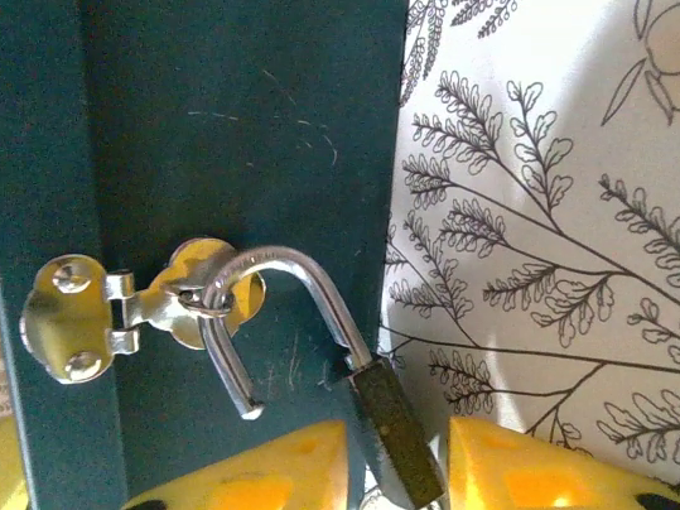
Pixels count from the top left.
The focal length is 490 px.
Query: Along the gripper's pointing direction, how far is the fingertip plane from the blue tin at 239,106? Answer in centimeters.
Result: It's 2.2 cm.
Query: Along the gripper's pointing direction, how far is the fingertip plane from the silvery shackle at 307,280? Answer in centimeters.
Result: It's 1.5 cm.
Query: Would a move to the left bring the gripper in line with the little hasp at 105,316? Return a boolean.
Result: True
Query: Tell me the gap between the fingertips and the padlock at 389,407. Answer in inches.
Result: About 0.3 in straight-line.
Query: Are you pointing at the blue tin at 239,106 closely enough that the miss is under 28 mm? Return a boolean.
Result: False
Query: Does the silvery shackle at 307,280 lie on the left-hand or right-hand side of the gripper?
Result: That's left.
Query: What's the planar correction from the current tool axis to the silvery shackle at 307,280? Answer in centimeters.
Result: Move 1.8 cm left and 2.7 cm up.
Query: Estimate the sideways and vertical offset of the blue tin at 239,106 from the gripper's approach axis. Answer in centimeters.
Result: Go 2.9 cm left and 5.9 cm up.
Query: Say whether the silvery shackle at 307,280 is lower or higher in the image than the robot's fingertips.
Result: The silvery shackle at 307,280 is higher in the image.
